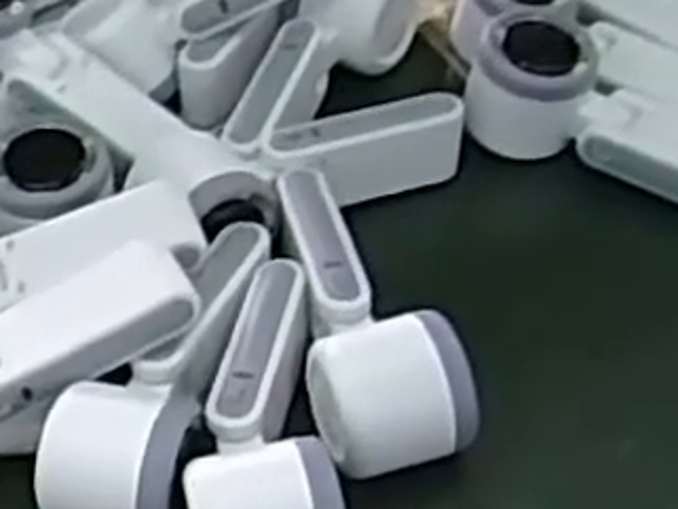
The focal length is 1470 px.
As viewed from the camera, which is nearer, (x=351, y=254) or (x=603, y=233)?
(x=351, y=254)

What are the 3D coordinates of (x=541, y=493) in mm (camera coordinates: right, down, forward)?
(85, 100, 620)

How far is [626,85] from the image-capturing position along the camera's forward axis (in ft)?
2.418

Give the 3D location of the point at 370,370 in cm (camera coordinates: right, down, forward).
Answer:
(1.2, 4.5, 57.0)

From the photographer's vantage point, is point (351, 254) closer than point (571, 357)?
Yes

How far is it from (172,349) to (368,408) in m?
0.082

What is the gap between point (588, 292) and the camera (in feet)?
2.361

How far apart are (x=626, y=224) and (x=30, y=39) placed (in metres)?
0.301

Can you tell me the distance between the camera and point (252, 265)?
0.634m

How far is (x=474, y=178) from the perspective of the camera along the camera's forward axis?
0.742 m

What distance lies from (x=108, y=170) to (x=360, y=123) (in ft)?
0.399

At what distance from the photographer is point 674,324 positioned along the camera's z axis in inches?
27.60

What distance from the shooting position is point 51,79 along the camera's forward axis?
69.7cm

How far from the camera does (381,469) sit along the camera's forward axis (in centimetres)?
56.9

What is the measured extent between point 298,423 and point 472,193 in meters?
0.182

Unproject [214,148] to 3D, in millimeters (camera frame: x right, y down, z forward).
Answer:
(-57, -48, 677)

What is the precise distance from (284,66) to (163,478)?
0.271m

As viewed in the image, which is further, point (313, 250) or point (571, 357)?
point (571, 357)

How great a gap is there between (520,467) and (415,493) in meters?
0.063

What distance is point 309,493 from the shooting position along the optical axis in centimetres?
52.0

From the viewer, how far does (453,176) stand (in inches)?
28.65
